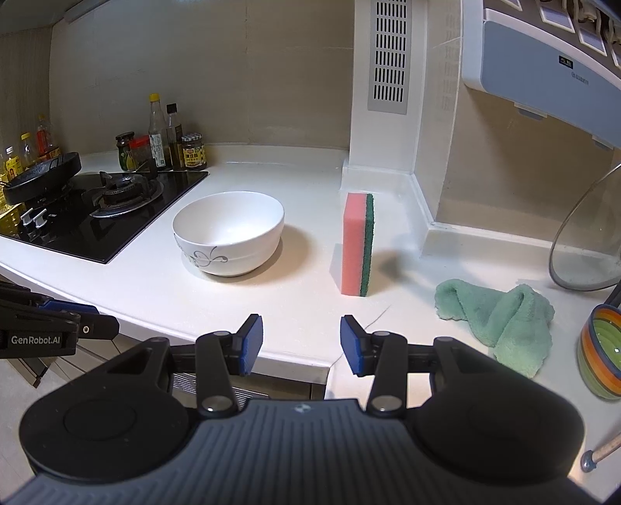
Input: From the viewpoint of someone looking out from the camera, is the green cloth at 512,321 on their left or right?
Output: right
Input: Suppose you stand behind the camera facing the same way. Which shoulder, right or left, is the green cloth at 512,321 farther from?
Output: left
